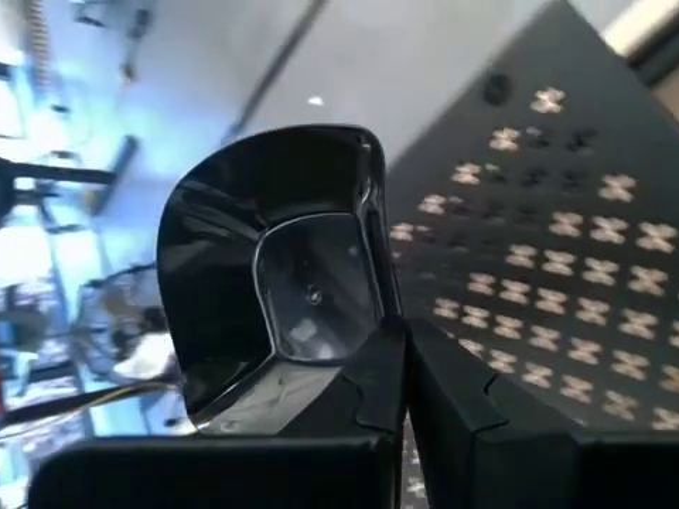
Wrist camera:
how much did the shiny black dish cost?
can't tell from the photo
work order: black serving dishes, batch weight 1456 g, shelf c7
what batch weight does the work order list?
1456 g
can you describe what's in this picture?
a dark gripper is at the bottom with a glossy black dish in front of it, next to a dark panel covered in rows of pale x-shaped marks, with a blurry, bluish cluttered area on the left.
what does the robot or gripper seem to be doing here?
holding up a shiny black dish
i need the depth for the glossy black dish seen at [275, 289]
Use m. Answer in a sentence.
The glossy black dish seen at [275, 289] is at a depth of 0.144 meters.
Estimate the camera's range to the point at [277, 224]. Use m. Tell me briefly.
The point at [277, 224] sits 0.142 meters from the camera.
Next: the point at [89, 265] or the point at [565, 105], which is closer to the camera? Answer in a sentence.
In this photo, of the point at [89, 265] and the point at [565, 105], the one closer to the camera is the point at [565, 105].
